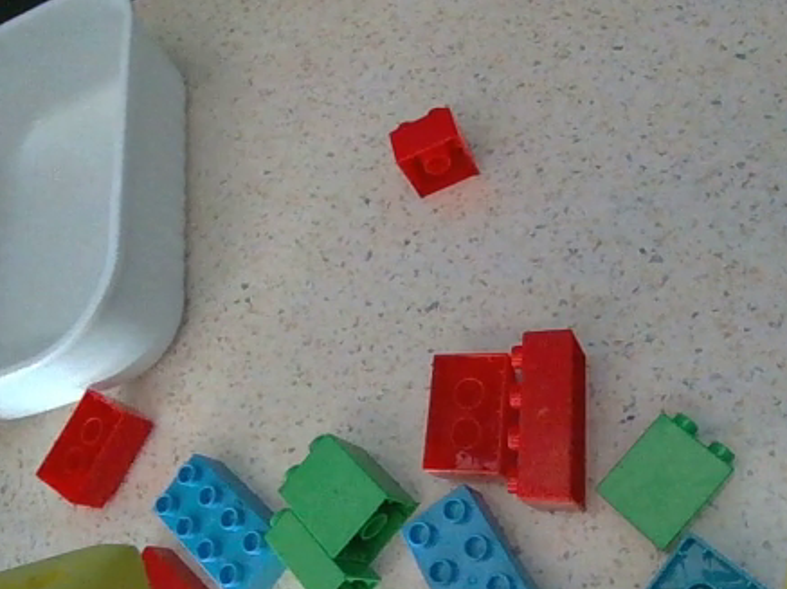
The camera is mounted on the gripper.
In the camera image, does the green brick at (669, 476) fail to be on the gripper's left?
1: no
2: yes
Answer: 2
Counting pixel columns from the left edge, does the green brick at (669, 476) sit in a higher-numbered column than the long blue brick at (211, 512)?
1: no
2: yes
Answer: 2
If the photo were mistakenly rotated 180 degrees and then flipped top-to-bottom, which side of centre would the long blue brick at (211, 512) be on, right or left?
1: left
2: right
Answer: 2
